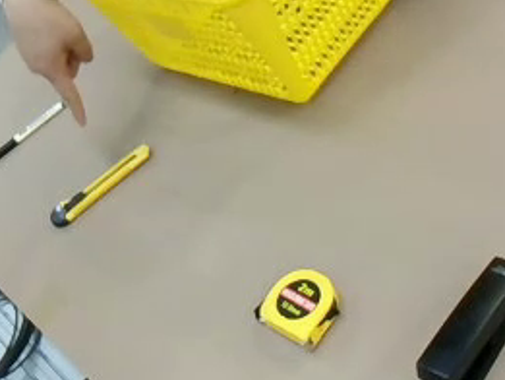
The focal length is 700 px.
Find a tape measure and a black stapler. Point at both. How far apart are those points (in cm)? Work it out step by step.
Tape measure: at (300, 307), depth ≈ 56.6 cm
Black stapler: at (455, 365), depth ≈ 44.9 cm
Gap in the image plane ≈ 9.8 cm
Depth gap = 56.6 - 44.9 = 11.7 cm
Distance = √(gap in the image plane² + depth gap²) = √(9.8² + 11.7²) = 15.3 cm
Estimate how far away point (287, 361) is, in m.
0.567
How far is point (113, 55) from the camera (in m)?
1.011
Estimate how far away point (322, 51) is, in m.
0.717
